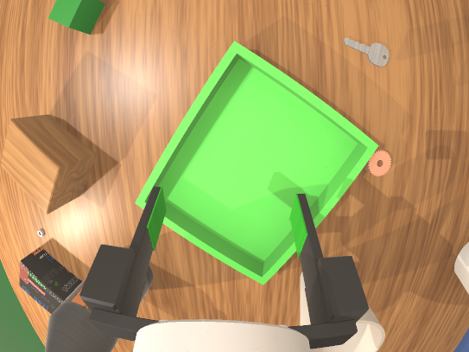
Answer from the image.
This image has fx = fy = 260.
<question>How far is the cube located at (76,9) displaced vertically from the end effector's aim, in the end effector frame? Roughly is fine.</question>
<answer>Up 4 in</answer>
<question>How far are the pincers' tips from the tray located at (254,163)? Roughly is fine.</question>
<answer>4 in</answer>
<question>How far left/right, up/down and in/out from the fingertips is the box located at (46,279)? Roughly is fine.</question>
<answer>Left 10 in / down 7 in / forward 1 in</answer>
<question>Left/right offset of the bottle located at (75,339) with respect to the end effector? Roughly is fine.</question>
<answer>Left 5 in</answer>
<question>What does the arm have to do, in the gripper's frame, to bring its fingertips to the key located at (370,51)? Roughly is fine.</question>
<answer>Right 5 in / up 3 in / forward 5 in</answer>
